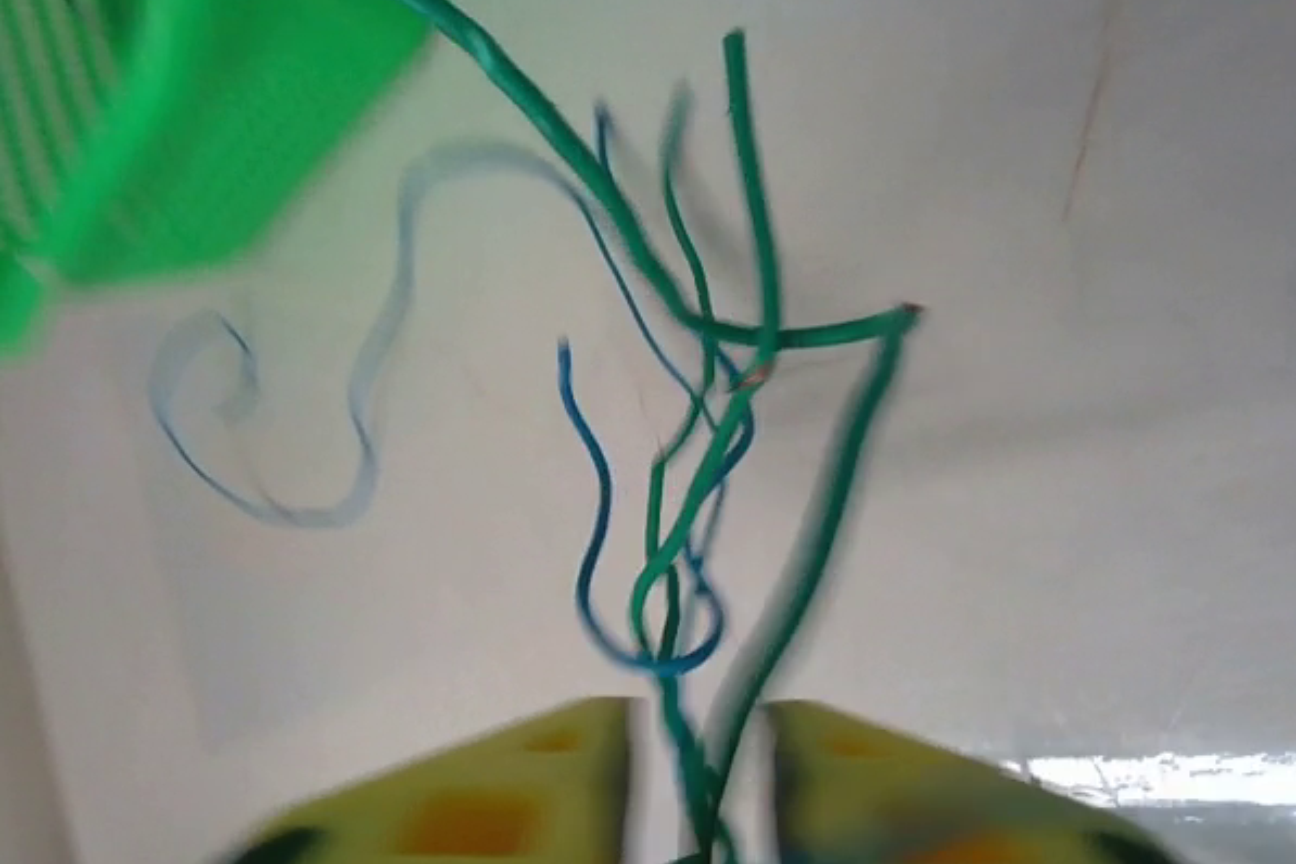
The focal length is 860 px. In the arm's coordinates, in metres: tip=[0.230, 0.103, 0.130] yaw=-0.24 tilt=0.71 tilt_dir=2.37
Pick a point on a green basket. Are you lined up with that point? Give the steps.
Green basket: pixel (185, 64)
Spot straight below the gripper: (1018, 531)
Offset right in the picture ≈ -0.173 m
Offset up in the picture ≈ 0.107 m
Picture right, in the arm's axes = (cos(yaw), sin(yaw)) = (cos(-0.24), sin(-0.24)) = (0.971, -0.238)
Picture up, in the arm's axes = (-sin(yaw), cos(yaw)) = (0.238, 0.971)
Move = offset right * picture right + offset up * picture up = -0.173 * (0.971, -0.238) + 0.107 * (0.238, 0.971) = (-0.143, 0.145) m
Target = tip + move = (0.230, 0.103) + (-0.143, 0.145) = (0.087, 0.248) m
Length of the move = sqrt((-0.143)^2 + 0.145^2) = 0.204 m
Lined up (within 0.02 m)? 0.204 >= 0.02, so no
